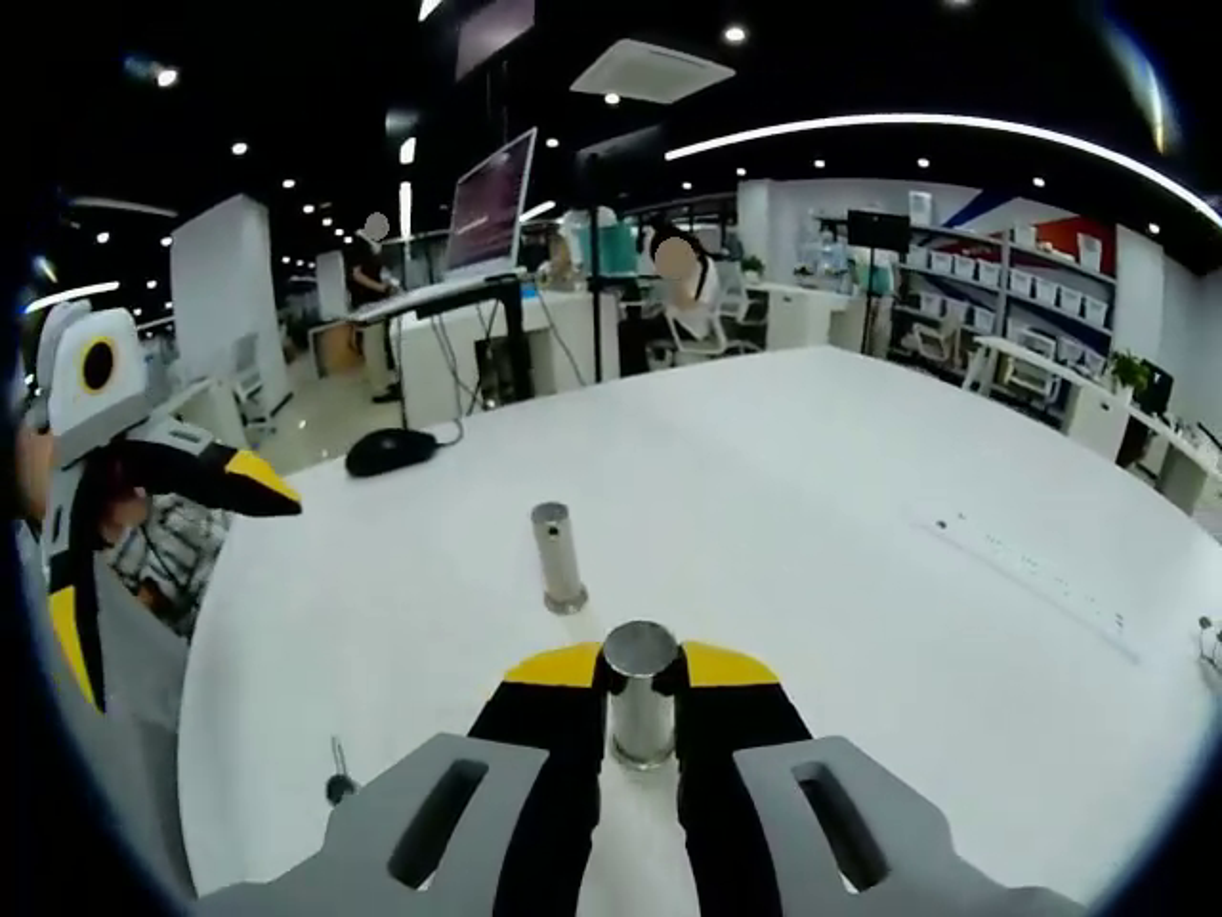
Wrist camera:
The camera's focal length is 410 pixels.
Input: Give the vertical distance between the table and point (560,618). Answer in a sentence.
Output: It's 0.000m up.
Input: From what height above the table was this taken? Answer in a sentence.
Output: It's 0.178m up.
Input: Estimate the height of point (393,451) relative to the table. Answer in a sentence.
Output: It's 0.020m up.
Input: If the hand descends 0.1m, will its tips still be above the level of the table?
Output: no
